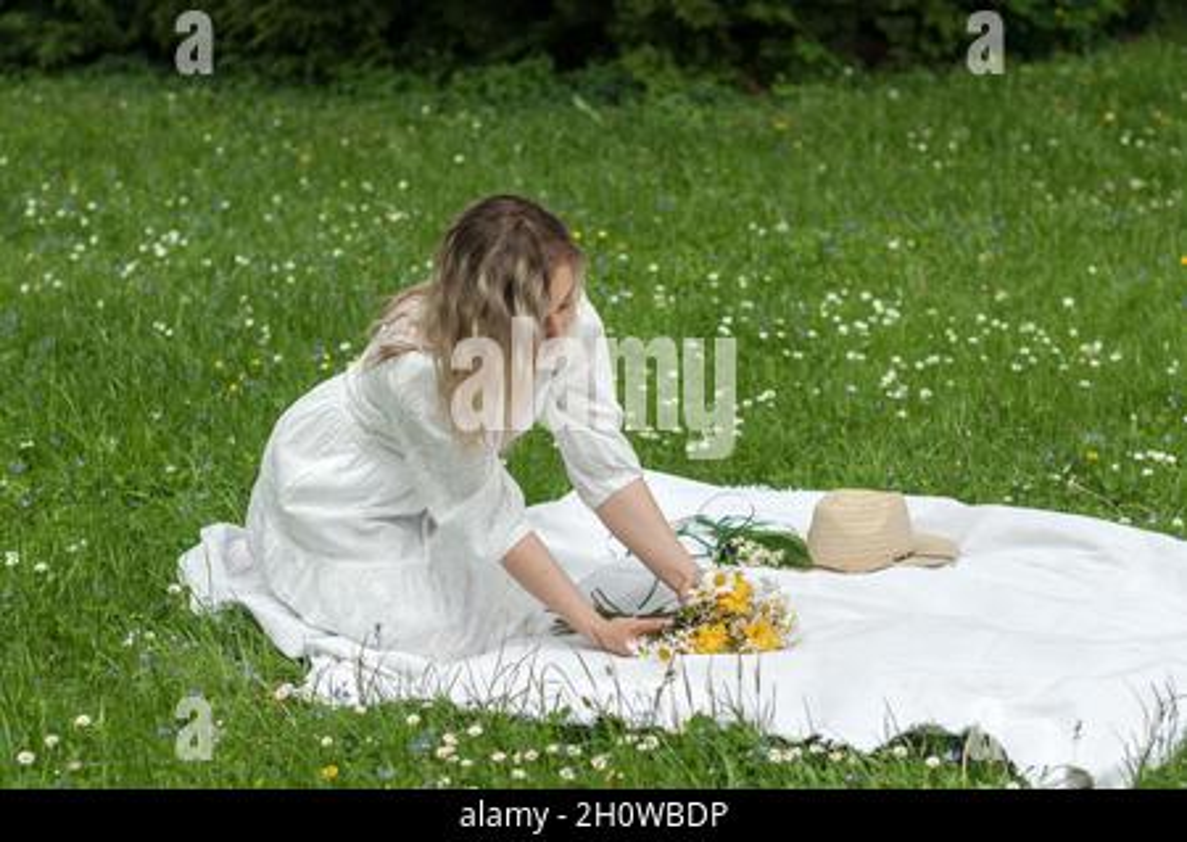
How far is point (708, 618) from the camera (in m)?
4.500
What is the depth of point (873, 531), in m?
5.145
